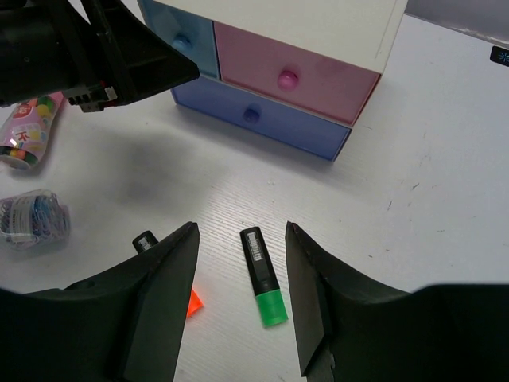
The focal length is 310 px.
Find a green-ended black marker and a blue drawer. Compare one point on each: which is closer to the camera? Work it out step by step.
Green-ended black marker: pixel (266, 286), depth: about 32.5 cm
Blue drawer: pixel (241, 107), depth: about 37.3 cm
Depths: 32.5 < 37.3
Answer: green-ended black marker
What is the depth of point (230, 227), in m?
0.36
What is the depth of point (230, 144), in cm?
40.5
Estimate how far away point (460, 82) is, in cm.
44.7
